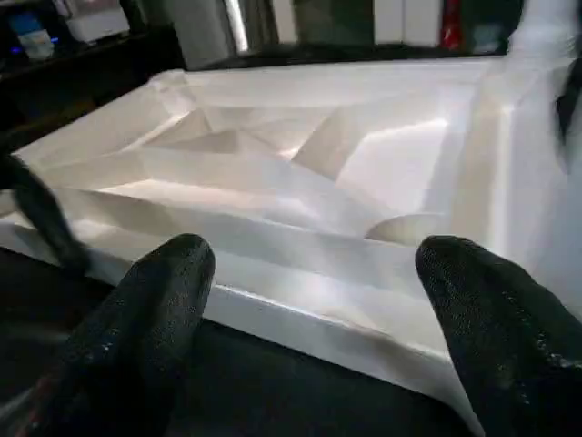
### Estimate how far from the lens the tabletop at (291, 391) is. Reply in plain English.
Approximately 16.9 cm.

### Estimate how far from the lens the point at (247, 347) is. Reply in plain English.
Approximately 19.4 cm.

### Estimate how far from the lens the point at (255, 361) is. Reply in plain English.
Approximately 18.6 cm.

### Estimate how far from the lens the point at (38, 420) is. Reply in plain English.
Approximately 4.8 cm.

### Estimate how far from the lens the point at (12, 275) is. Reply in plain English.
Approximately 28.1 cm.

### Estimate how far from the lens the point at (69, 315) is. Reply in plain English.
Approximately 23.4 cm.

